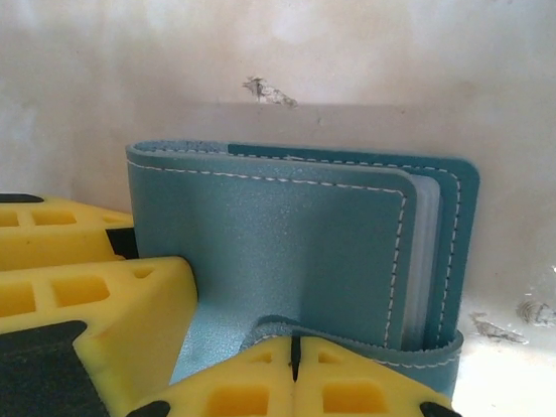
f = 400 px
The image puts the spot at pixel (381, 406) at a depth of 6.6 cm.
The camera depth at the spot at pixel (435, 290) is 8.6 cm.
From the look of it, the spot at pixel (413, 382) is 6.8 cm from the camera.
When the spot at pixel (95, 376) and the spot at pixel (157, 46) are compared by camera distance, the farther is the spot at pixel (157, 46).
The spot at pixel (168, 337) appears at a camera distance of 9.0 cm.
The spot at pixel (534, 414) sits 9.8 cm from the camera.
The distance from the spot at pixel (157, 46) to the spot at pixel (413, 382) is 9.4 cm.
